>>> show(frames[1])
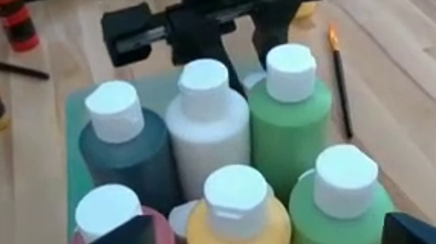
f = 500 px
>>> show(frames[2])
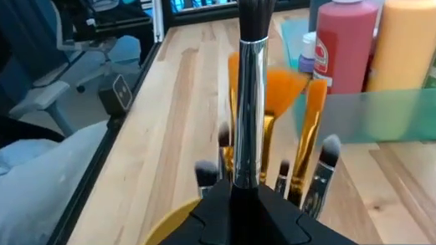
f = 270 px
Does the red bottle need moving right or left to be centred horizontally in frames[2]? left
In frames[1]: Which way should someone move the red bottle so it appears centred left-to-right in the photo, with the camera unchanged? right
